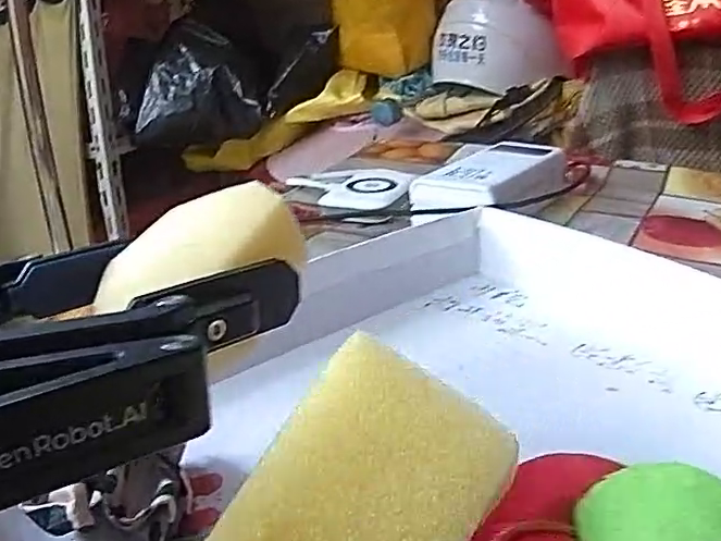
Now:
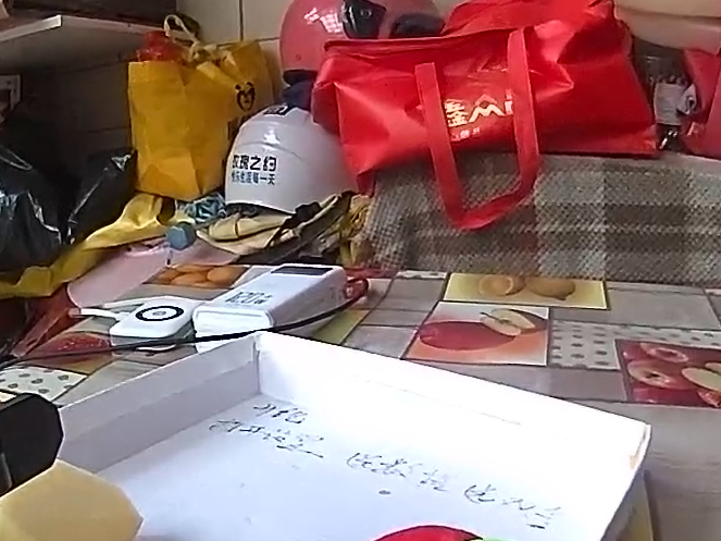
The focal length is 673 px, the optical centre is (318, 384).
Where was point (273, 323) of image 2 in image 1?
[495, 200]
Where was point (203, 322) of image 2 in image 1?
[420, 195]
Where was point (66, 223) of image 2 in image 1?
[266, 97]
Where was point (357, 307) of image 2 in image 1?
[577, 192]
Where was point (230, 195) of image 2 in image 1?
[437, 73]
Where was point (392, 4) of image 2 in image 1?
out of view
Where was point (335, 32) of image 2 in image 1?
out of view
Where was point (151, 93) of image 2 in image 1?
out of view
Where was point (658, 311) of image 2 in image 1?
out of view
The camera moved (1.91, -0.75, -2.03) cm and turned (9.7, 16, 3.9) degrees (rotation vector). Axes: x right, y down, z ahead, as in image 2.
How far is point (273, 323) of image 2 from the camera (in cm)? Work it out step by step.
In image 1: (495, 200)
Lens distortion: too large to triangulate
Depth by eye ≈ 48.5 cm
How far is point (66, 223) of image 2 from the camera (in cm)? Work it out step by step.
In image 1: (266, 97)
Lens distortion: too large to triangulate
Depth by eye ≈ 98.7 cm
